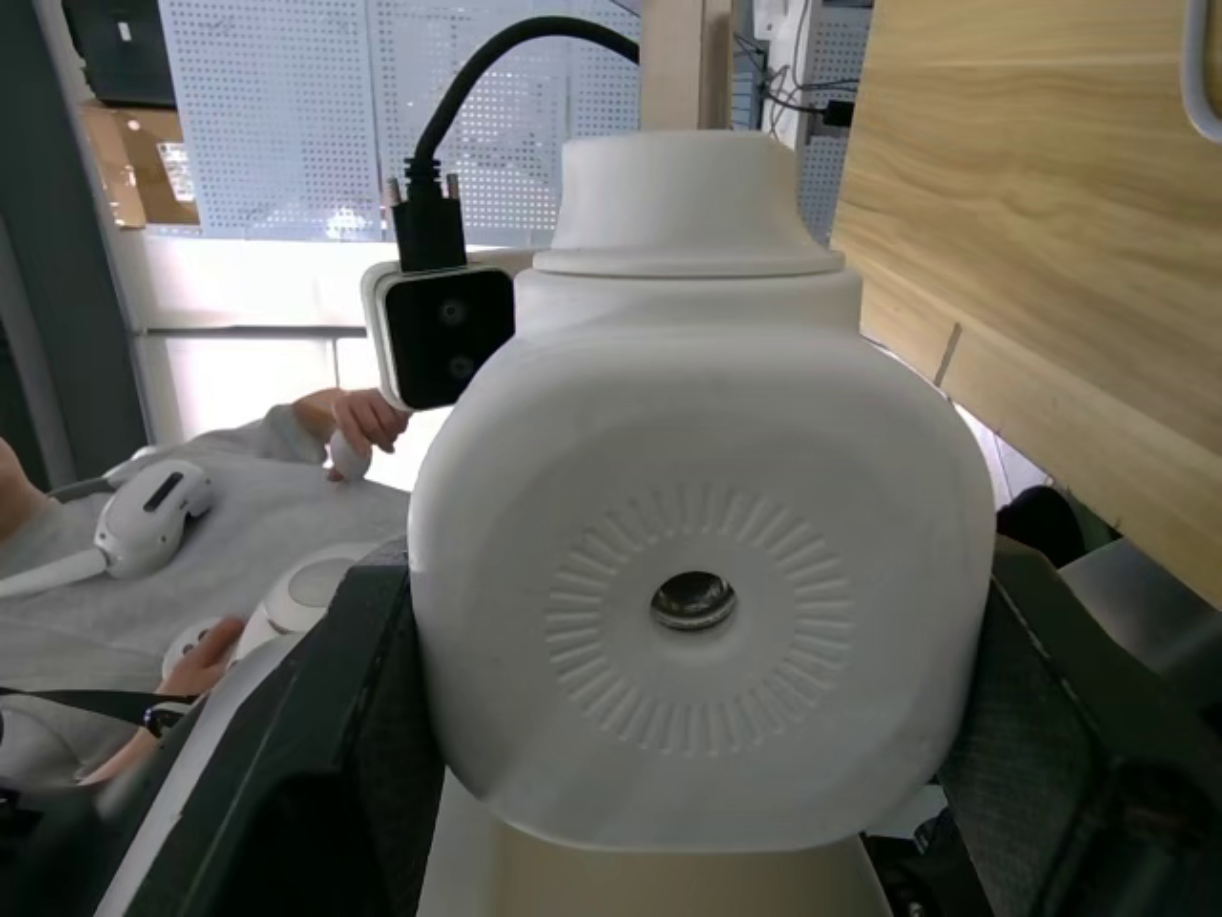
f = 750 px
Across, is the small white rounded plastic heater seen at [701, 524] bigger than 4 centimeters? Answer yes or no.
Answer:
Yes.
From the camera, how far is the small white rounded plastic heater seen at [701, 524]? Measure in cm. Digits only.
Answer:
7.3
